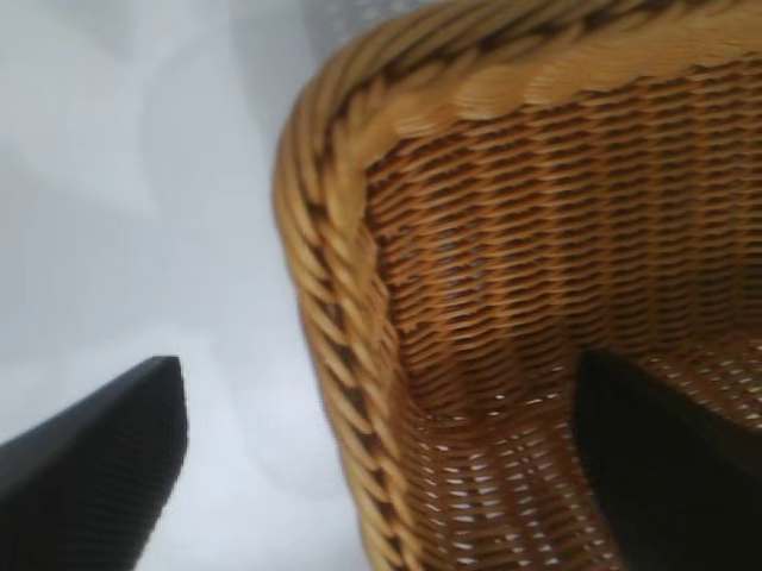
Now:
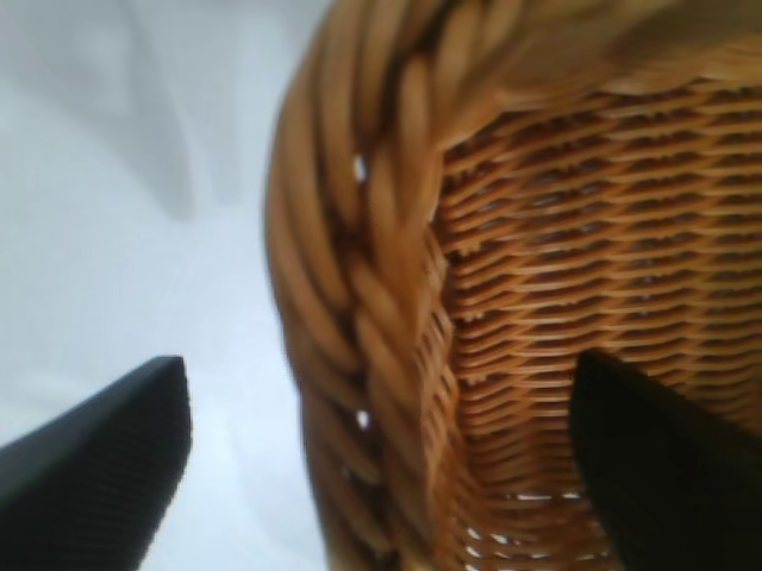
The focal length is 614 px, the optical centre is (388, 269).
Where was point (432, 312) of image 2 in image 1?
[371, 280]
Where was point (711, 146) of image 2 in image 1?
[542, 147]
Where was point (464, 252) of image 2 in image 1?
[388, 237]
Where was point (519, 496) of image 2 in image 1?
[454, 417]
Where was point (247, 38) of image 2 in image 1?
[220, 105]
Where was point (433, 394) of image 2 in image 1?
[380, 340]
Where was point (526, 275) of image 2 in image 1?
[433, 248]
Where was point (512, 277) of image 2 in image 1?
[423, 250]
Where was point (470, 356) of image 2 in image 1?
[403, 311]
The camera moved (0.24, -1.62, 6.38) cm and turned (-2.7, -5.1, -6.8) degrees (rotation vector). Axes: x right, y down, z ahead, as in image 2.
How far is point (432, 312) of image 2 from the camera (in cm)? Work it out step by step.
Match in image 1: (371, 280)
Lens distortion: small
With the camera's turn undone = (371, 280) rotated by (2.7, 5.1, 6.8) degrees = (426, 252)
Shift in y = 252 - 312 = -60 px
Pixels from centre = 252 - 269 = -17 px
Depth = (focal length · move down - pixels from centre · move ahead) / shift = (614 · (-1.62) - (-17) · 6.38) / (-60) = (-994.68 - (-108.46)) / (-60) = -886.22 / (-60) = 14.8 cm
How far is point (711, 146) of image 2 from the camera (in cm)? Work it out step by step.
Match in image 1: (542, 147)
Lens distortion: small
With the camera's turn undone = (542, 147) rotated by (2.7, 5.1, 6.8) degrees = (619, 136)
Shift in x = 619 - 711 = -92 px
Pixels from centre = 619 - 388 = 231 px
Depth = (focal length · move right - pixels from centre · move ahead) / shift = (614 · 0.24 - 231 · 6.38) / (-92) = (147.36 - 1473.78) / (-92) = -1326.42 / (-92) = 14.4 cm
